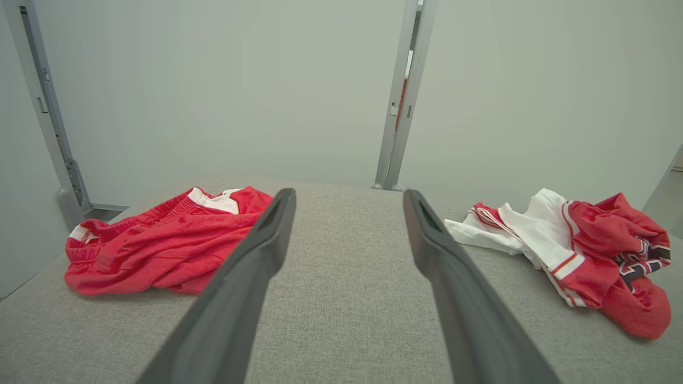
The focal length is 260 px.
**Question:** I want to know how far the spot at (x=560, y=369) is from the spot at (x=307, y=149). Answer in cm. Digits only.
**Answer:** 72.1

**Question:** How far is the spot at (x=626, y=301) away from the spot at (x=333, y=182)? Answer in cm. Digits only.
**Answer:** 69.9

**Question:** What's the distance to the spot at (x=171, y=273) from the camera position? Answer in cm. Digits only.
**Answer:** 24.2

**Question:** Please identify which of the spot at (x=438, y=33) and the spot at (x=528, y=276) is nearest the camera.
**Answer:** spot at (x=528, y=276)

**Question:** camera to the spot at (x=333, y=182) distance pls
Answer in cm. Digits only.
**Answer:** 86.1

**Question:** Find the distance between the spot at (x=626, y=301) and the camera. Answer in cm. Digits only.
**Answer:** 25.8

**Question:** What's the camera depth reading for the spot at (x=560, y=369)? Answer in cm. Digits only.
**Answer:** 22.2

